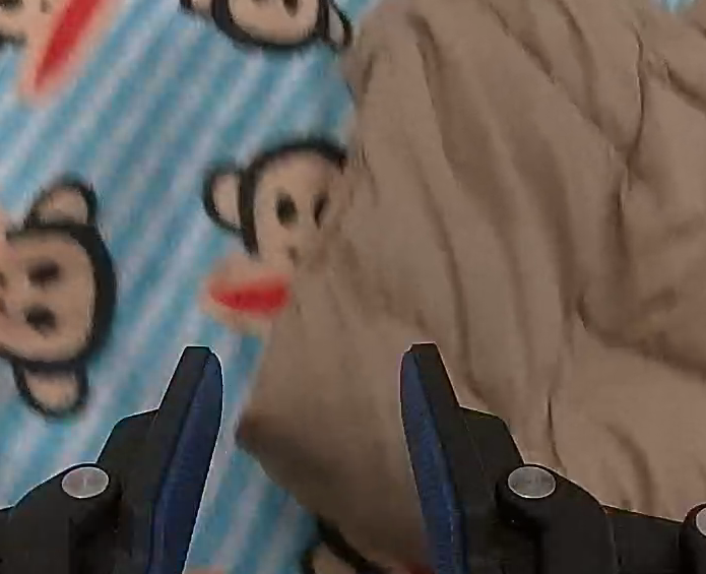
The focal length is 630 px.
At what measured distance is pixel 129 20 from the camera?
0.21 metres

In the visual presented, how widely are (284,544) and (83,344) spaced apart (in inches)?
3.80

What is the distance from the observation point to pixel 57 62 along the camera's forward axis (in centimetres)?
20.2

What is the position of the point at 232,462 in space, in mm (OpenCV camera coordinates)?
(-40, 60, 205)

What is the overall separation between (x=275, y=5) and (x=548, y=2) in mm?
111

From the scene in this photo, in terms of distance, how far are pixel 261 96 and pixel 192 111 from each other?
28mm

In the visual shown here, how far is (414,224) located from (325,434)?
69 millimetres

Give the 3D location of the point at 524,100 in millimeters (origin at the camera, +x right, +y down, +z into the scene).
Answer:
(60, -63, 203)

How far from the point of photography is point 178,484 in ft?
0.27

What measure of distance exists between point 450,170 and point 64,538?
163 millimetres

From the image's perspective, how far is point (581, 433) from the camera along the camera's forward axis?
0.22 meters

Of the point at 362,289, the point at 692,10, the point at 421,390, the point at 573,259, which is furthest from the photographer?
the point at 692,10

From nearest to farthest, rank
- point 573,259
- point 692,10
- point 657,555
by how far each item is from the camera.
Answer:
point 657,555 < point 573,259 < point 692,10

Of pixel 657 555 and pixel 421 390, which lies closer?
pixel 657 555

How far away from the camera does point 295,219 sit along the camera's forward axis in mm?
231

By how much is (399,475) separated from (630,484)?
0.11 meters

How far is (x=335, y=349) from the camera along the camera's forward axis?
179 mm

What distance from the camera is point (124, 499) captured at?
7.6 cm

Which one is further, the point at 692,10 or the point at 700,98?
the point at 692,10

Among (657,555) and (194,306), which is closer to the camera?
(657,555)

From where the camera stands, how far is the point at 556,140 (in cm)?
20.4

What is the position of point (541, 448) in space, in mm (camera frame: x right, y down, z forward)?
(67, 59, 212)

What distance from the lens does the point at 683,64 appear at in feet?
0.79
